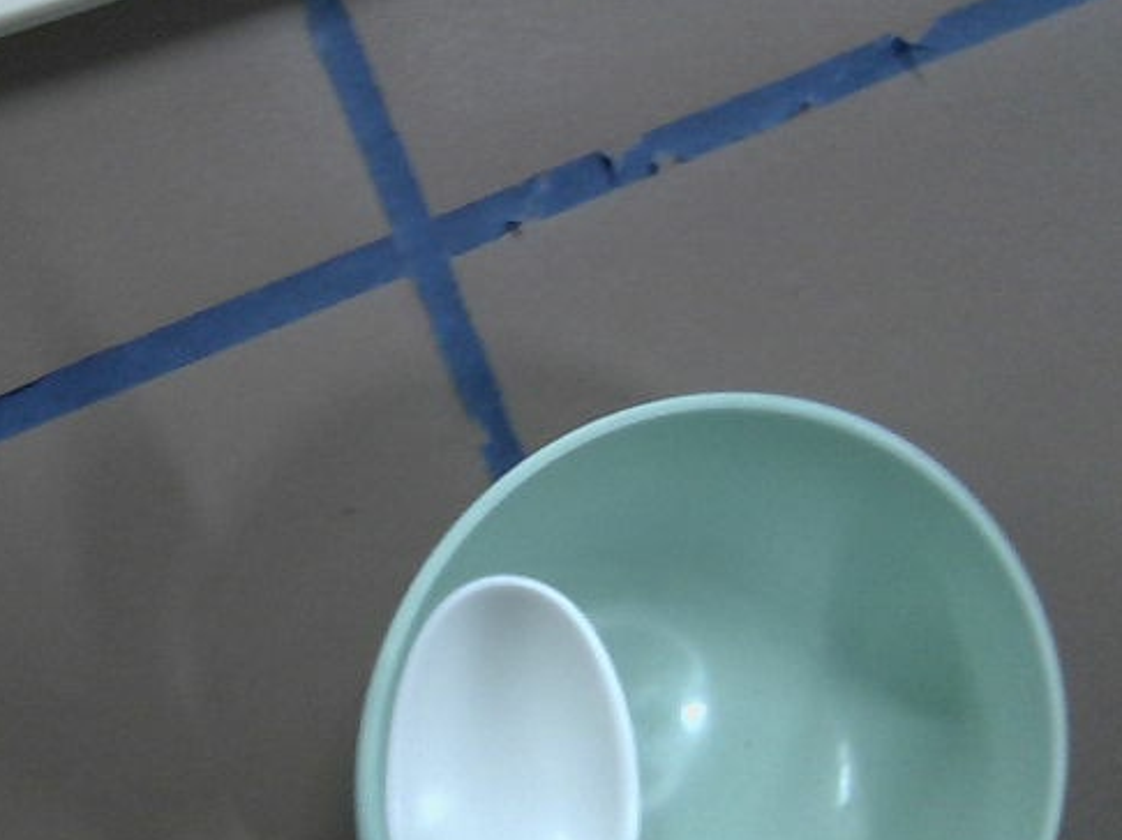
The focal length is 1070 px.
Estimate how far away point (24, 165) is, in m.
0.235
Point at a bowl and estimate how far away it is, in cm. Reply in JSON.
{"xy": [823, 626], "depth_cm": 23.8}
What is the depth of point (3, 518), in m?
0.234
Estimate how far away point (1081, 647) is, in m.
0.263
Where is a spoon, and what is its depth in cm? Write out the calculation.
Position in the image: (513, 783)
Opposite edges: (389, 831), (636, 831)
Apparent size = 636 - 389 = 247 px
True size ~ 3.6 cm
Distance = focal length * true size / apparent size = 1070 * 3.6 / 247 = 15.6 cm
